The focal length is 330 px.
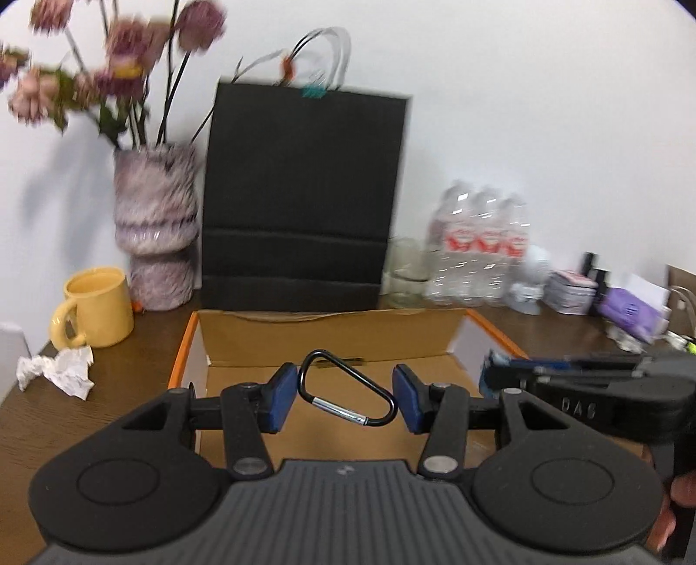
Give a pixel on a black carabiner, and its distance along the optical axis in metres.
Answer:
[348, 389], 0.345 metres

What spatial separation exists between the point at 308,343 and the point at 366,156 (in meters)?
0.242

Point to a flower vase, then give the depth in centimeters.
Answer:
(155,226), 37.2 centimeters

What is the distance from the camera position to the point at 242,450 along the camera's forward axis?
0.213 feet

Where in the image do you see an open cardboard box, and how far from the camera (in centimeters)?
[331,335], 36.3 centimeters

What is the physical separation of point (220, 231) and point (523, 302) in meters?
0.578

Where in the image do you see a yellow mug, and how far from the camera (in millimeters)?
[94, 309], 308 millimeters

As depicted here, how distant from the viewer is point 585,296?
60.3 centimetres

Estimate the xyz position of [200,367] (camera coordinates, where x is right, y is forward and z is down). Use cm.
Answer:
(-14.7, 29.9, 7.7)

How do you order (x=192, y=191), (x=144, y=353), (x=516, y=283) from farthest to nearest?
(x=516, y=283) → (x=192, y=191) → (x=144, y=353)

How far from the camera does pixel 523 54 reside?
433 mm

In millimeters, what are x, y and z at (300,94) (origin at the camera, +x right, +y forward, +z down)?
(-58, 355, -249)

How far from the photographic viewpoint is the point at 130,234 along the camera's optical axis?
365mm

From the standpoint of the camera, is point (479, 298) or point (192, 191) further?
point (479, 298)

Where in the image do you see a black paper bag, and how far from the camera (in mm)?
(305, 196), 401 mm

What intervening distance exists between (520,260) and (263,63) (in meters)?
0.562

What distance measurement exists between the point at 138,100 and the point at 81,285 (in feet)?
0.840

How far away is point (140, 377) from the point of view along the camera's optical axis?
0.303 m

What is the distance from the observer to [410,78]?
44.6 centimetres

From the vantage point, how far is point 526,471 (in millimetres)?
52

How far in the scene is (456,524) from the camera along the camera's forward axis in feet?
0.136

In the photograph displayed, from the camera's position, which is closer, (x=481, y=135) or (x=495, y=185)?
(x=481, y=135)
